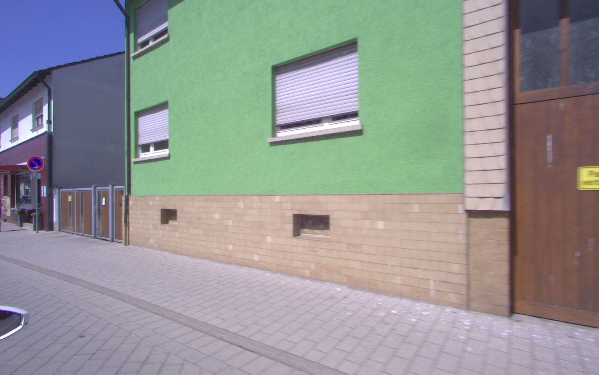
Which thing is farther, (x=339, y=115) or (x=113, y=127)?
(x=113, y=127)

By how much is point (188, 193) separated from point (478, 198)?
6.03 metres

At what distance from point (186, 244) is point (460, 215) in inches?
232

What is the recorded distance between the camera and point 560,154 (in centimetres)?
355

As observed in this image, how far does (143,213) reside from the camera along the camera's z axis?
8.46 m

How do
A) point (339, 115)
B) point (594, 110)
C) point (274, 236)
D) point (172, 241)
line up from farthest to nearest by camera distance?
1. point (172, 241)
2. point (274, 236)
3. point (339, 115)
4. point (594, 110)

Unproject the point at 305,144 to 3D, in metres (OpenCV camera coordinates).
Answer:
(0.10, -0.81, 5.31)

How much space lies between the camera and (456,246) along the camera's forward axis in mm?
3872

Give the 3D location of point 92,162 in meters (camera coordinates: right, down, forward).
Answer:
(-9.61, -1.39, 14.19)

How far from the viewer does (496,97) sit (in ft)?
11.9

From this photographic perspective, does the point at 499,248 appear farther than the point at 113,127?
No

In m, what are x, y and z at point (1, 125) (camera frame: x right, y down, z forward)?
(-19.41, -4.23, 19.95)

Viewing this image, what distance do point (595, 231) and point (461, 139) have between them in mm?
1681

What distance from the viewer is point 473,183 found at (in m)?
3.77

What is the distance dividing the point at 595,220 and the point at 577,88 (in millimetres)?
1437

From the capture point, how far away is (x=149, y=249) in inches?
322

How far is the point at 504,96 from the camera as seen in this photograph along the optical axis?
11.7 ft

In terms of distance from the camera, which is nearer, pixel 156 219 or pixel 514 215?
pixel 514 215

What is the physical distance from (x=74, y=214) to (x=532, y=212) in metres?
14.1

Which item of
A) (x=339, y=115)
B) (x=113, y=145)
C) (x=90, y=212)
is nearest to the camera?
(x=339, y=115)

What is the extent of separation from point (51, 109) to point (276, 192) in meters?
13.0

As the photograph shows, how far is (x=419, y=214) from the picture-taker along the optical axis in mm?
4137

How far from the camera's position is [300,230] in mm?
5544
